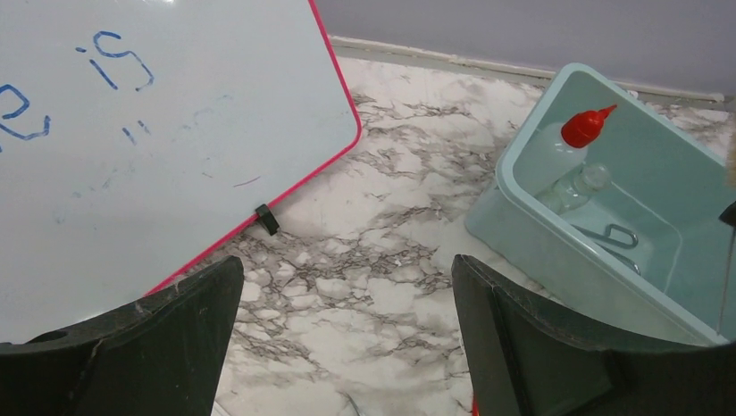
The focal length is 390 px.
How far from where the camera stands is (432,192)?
51.0cm

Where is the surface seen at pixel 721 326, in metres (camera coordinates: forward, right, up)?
(0.377, 0.350, -0.117)

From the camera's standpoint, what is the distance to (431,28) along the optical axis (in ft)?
1.883

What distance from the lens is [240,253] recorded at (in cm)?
43.1

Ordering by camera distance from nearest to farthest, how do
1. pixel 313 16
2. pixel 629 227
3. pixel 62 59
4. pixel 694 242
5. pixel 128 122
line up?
pixel 62 59 → pixel 128 122 → pixel 313 16 → pixel 694 242 → pixel 629 227

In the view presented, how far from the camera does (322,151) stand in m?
0.448

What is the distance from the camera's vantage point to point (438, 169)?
1.724 ft

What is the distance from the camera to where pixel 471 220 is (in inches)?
18.61

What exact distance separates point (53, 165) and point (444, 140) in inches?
17.15

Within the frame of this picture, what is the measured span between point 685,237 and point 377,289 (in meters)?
0.414

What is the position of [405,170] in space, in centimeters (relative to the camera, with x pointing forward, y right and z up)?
(51.4, 5.0, 4.9)

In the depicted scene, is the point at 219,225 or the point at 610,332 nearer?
the point at 610,332

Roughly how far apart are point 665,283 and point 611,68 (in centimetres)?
37.9

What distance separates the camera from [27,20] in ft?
0.889

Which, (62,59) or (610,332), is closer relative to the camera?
(610,332)

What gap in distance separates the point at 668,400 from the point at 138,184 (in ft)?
1.256

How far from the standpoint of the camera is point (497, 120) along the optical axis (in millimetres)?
579

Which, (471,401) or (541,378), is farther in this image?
(471,401)

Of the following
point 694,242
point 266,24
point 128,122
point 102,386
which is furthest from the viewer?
point 694,242

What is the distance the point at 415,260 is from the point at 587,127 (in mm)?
238

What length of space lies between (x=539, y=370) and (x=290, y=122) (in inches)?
14.89

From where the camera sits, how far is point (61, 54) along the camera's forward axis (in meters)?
0.286

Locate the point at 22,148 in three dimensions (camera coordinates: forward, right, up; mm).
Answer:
(288, -259, 45)
